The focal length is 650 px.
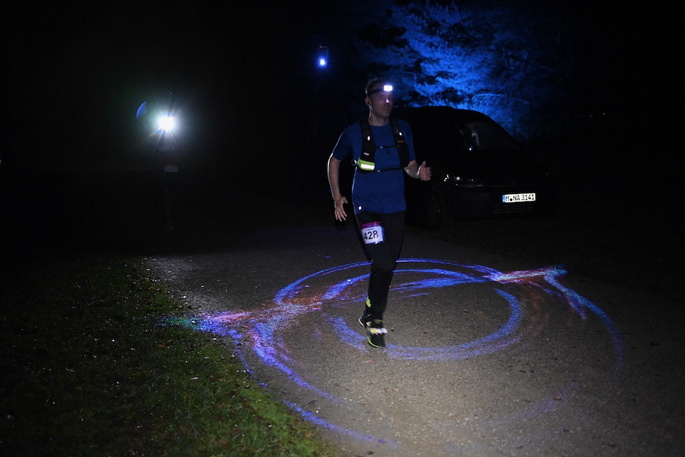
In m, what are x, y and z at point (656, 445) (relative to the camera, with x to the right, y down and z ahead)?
(1.83, 1.27, 3.78)

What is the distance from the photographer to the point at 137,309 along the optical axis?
22.6 ft

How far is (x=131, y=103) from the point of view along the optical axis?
6521 cm

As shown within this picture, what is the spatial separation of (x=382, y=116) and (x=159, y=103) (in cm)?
1016

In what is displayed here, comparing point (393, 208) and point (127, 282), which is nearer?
point (393, 208)

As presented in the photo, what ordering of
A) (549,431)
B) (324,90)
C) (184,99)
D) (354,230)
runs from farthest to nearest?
(184,99) → (324,90) → (354,230) → (549,431)

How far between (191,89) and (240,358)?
119ft

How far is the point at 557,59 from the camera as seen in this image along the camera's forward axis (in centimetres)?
1683

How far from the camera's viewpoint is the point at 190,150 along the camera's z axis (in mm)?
43950

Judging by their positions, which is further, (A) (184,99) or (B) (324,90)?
(A) (184,99)

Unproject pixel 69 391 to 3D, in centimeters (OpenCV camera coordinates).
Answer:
(-198, 118, 472)

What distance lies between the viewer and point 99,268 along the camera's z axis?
900 centimetres

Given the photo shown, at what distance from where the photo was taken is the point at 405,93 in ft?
60.0

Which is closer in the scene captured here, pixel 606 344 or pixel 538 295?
pixel 606 344

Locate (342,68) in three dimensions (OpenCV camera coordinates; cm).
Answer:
(-1, -494, 2003)

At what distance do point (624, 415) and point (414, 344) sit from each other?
191 cm

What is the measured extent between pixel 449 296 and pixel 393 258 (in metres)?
1.75

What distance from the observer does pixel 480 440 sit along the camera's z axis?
3.89 meters

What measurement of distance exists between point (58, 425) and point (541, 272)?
5.94 m

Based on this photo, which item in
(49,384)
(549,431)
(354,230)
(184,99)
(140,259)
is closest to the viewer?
(549,431)

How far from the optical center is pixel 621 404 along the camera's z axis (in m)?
4.32

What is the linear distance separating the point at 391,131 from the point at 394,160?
0.26 metres

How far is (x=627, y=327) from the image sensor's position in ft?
19.4
